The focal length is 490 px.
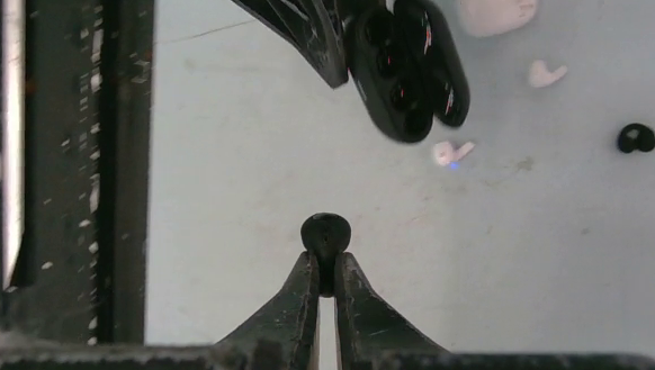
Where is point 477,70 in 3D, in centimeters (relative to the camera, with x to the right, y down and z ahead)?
(10.7, -8.1, 34.6)

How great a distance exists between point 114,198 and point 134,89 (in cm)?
7.5

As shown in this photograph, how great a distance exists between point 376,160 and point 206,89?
0.414ft

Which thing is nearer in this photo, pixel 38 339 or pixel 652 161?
pixel 38 339

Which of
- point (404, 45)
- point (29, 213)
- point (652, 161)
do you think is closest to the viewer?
point (404, 45)

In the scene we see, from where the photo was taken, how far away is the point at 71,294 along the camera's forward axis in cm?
32.8

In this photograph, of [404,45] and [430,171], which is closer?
[404,45]

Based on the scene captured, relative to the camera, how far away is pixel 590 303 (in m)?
0.369

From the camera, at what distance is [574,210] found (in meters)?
0.361

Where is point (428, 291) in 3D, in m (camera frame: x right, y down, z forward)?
(0.074, 0.079, 0.356)

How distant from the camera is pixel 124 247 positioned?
1.095 feet

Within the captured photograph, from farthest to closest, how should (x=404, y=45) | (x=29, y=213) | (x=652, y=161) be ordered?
(x=652, y=161) > (x=29, y=213) > (x=404, y=45)

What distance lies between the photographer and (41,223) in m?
0.323

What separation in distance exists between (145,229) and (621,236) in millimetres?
353

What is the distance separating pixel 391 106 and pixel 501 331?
22.9cm

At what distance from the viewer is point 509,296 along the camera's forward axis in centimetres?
36.2

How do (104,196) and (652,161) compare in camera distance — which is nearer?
(104,196)

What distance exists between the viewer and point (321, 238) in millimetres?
143

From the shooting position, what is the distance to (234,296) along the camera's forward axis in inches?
13.47

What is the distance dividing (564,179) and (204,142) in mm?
263

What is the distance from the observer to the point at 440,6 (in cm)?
34.0

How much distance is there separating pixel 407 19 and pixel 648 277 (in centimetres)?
30.4

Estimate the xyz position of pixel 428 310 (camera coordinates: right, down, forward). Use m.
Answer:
(0.075, 0.094, 0.357)
